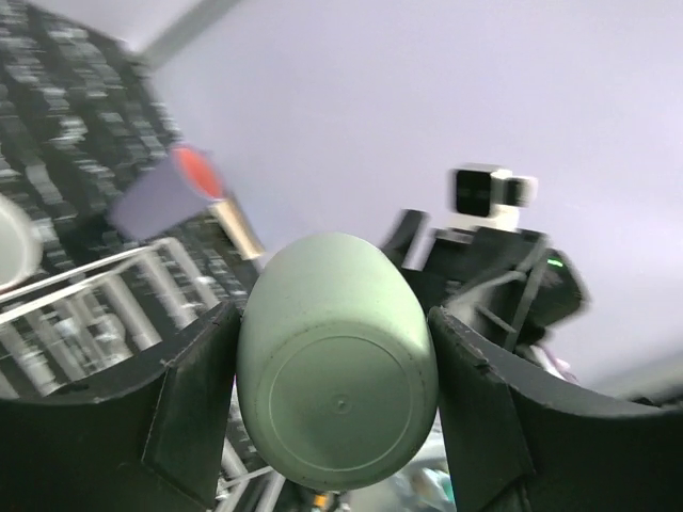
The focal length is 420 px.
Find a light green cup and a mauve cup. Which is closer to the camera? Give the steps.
Light green cup: at (337, 383), depth ≈ 10.8 cm
Mauve cup: at (184, 186), depth ≈ 48.6 cm
Compare the depths: 10.8 < 48.6
Closer: light green cup
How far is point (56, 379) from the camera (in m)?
0.37
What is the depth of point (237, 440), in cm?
52.9
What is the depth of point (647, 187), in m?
0.74
